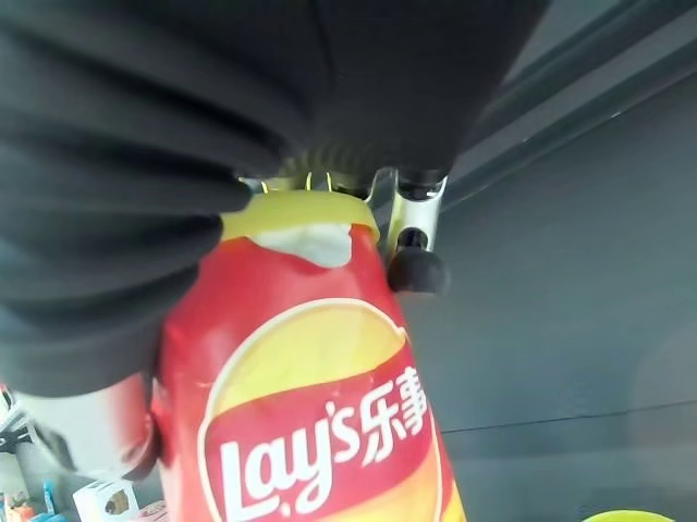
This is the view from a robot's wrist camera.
estimated depth of the spot at pixel (383,140)	2.9 inches
spatial distance the spot at pixel (383,140) to the spot at pixel (161,426)	3.2 inches
closer: the spot at pixel (185,240) or the spot at pixel (404,345)	the spot at pixel (185,240)
